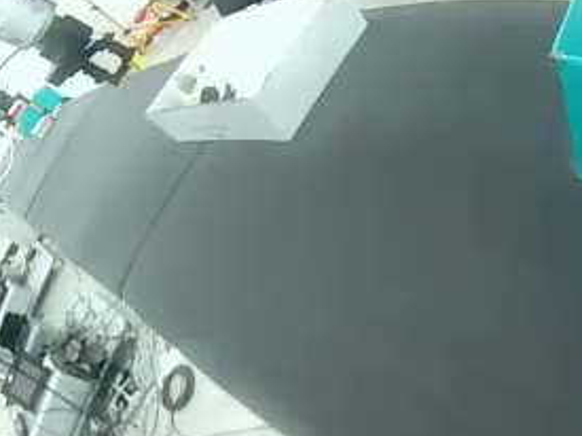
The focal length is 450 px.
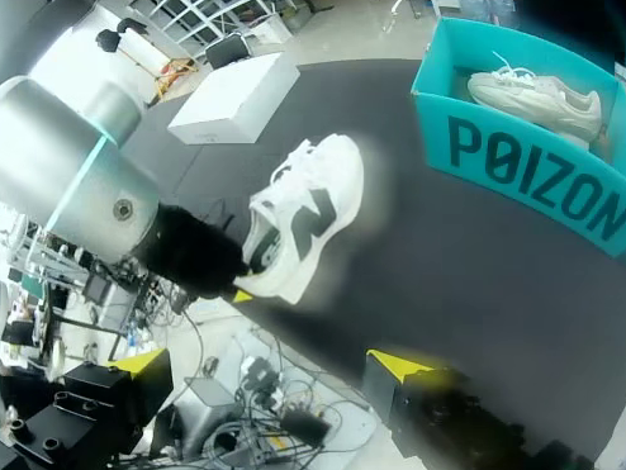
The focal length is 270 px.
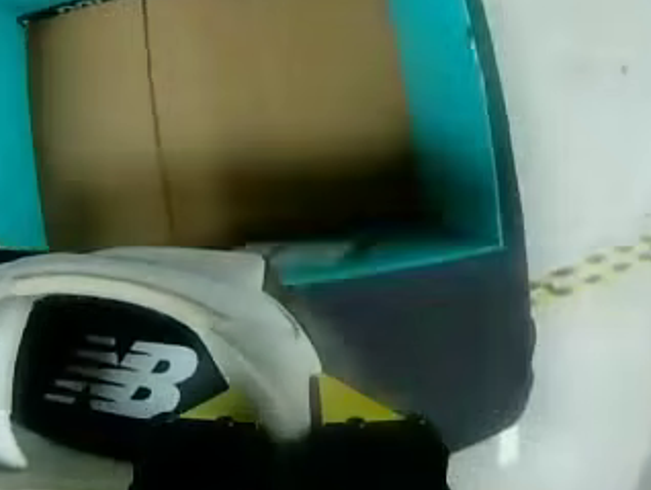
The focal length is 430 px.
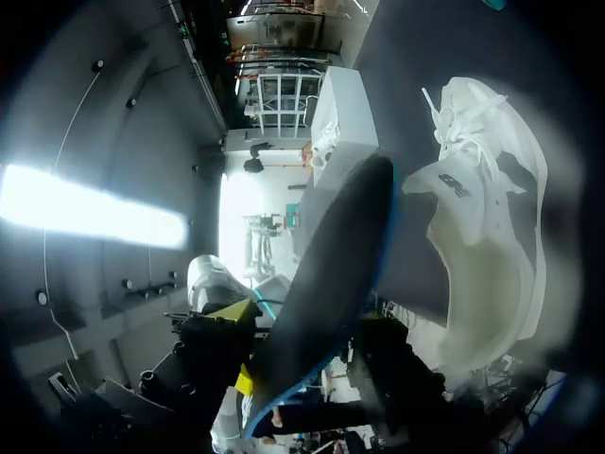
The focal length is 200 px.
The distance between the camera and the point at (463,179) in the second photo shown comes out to thirty-nine centimetres.
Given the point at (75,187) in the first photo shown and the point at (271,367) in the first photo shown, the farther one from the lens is the point at (75,187) in the first photo shown.
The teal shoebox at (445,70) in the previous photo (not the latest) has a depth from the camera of thirty-two centimetres.
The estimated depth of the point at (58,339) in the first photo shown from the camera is two hundred thirty-three centimetres.
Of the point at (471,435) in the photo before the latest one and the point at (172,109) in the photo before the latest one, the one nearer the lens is the point at (172,109) in the photo before the latest one.
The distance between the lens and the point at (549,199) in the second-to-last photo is one hundred thirty-one centimetres.
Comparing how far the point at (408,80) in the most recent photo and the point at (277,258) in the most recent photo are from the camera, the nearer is the point at (408,80) in the most recent photo.
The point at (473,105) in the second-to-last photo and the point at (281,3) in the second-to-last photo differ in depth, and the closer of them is the point at (473,105) in the second-to-last photo.
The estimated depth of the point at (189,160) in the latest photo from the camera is three hundred sixty-eight centimetres.
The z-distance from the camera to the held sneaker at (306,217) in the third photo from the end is thirty-five centimetres.
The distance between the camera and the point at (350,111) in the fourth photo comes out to forty-two centimetres.
